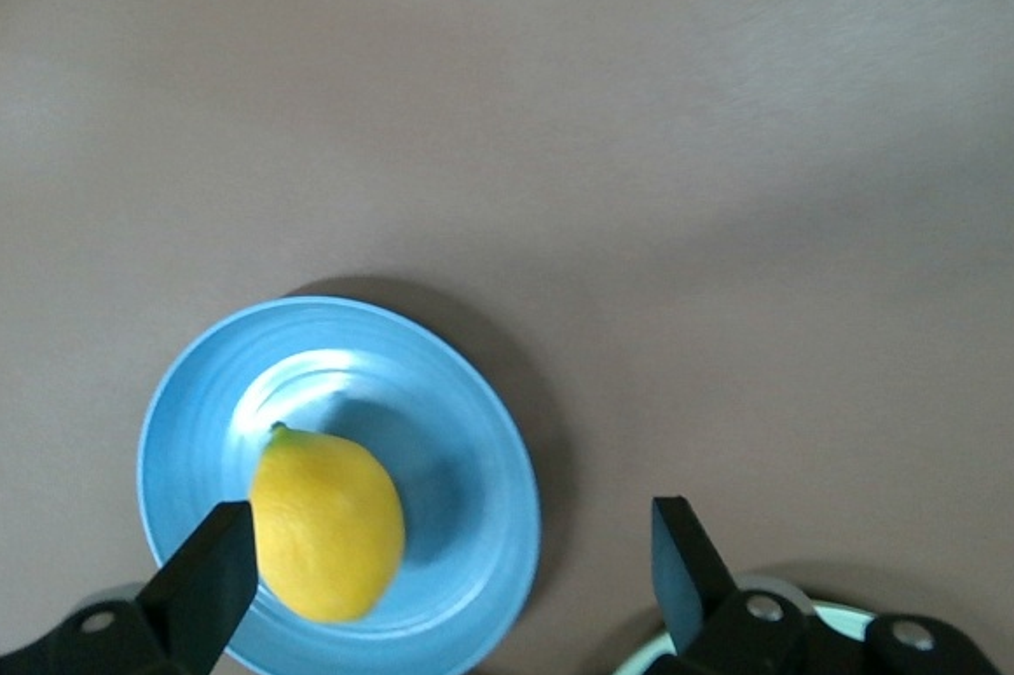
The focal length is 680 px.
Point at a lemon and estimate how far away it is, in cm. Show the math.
Pixel: (327, 525)
Edges: (309, 619), (341, 439)
Apparent size = sqrt((341 - 309)^2 + (619 - 439)^2) = 183 px
Actual size ≈ 7.4 cm
Distance = focal length * actual size / apparent size = 680 * 7.4 / 183 = 27.5 cm
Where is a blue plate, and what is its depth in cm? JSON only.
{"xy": [507, 454], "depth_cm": 30.4}
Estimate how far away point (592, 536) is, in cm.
31.8
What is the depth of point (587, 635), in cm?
32.5
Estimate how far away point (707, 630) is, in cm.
10.0
